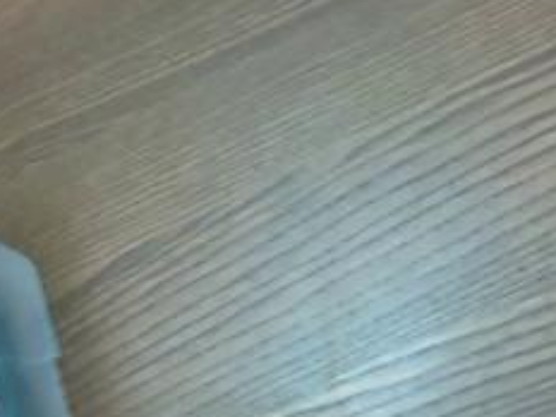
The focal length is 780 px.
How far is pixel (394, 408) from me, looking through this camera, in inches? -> 16.4in.
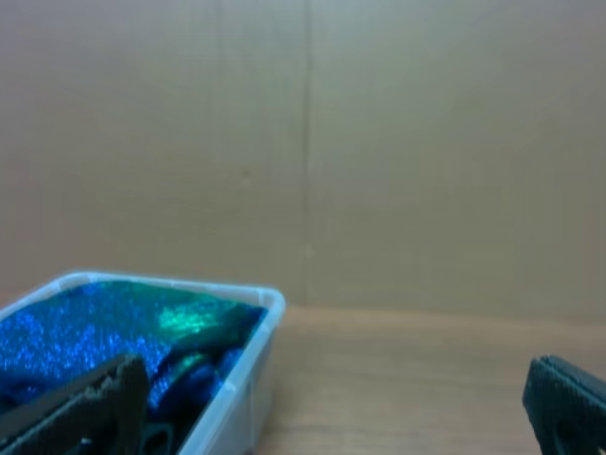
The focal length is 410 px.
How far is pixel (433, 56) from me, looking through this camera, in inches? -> 22.0in.
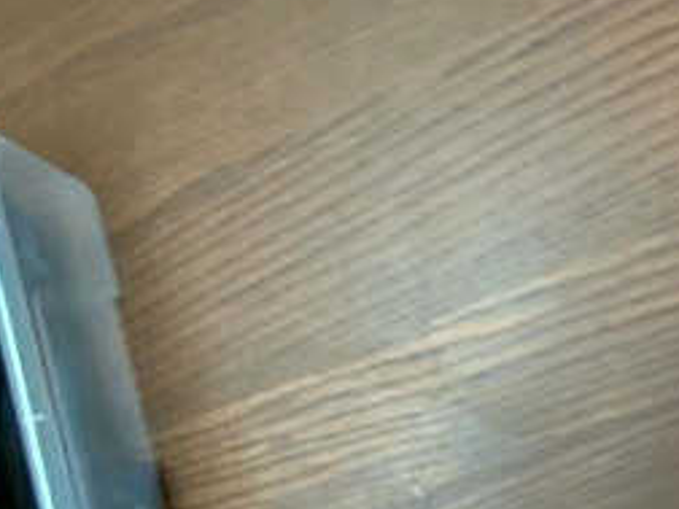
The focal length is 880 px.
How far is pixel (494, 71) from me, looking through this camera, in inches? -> 17.4in.
